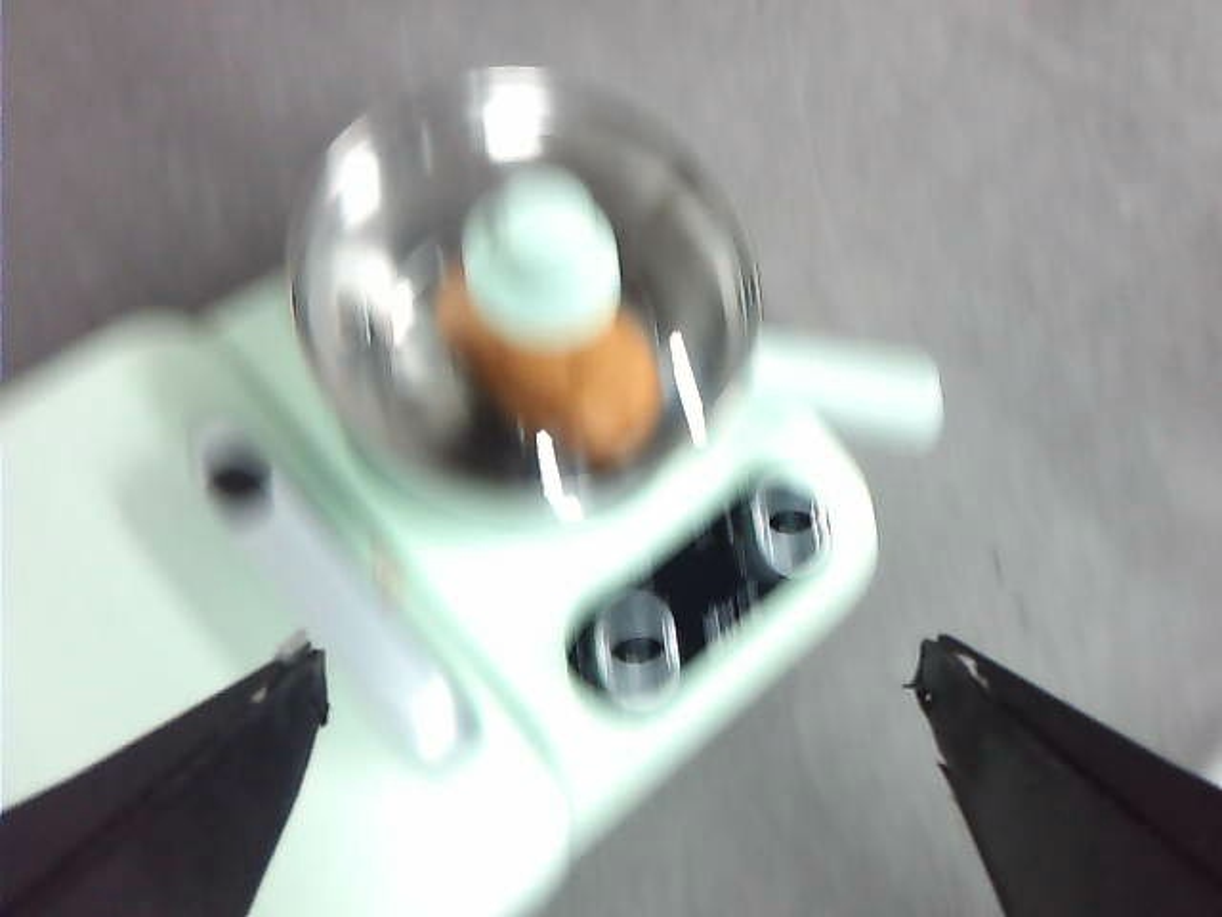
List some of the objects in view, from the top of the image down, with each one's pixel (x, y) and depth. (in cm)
1. metal bowl: [373, 235]; 29.2 cm
2. mint green toy stove: [522, 635]; 34.5 cm

